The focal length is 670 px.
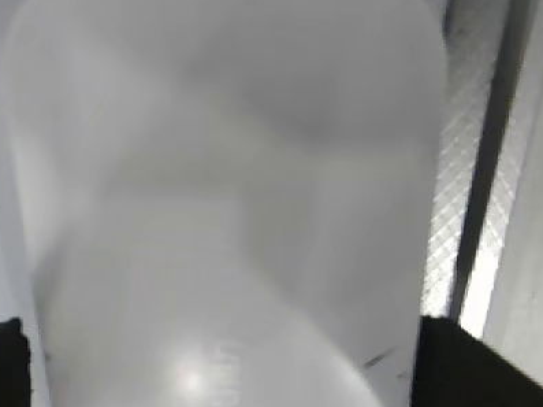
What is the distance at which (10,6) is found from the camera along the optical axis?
0.355 ft

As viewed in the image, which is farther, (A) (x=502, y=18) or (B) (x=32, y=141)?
(A) (x=502, y=18)

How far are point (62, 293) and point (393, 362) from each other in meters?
0.05

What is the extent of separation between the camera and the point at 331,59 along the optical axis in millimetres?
86

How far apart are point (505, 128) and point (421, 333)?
38mm

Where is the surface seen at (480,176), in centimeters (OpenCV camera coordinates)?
(3.7, -0.5, 12.3)

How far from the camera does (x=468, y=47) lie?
0.11 metres

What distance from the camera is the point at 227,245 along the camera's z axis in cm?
9.5

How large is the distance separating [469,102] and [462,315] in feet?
0.15

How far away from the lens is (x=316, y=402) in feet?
0.35

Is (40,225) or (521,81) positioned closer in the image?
(40,225)

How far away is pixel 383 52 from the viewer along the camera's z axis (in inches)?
3.38

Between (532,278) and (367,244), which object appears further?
(532,278)

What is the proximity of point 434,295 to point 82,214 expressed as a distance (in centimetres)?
7.4

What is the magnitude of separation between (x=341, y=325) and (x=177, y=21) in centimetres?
4.9

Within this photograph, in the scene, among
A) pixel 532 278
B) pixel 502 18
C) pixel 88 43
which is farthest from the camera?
pixel 532 278

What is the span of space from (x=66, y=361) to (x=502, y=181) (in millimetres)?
82

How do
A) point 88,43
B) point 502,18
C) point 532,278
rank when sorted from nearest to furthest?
1. point 88,43
2. point 502,18
3. point 532,278

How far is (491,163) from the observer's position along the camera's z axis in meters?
0.12

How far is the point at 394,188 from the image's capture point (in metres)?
0.09

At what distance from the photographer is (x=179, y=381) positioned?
0.342 ft

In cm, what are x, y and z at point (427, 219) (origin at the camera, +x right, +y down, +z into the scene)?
(2.2, 0.2, 9.6)

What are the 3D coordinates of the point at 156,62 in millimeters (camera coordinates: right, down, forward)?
(-15, -18, 86)
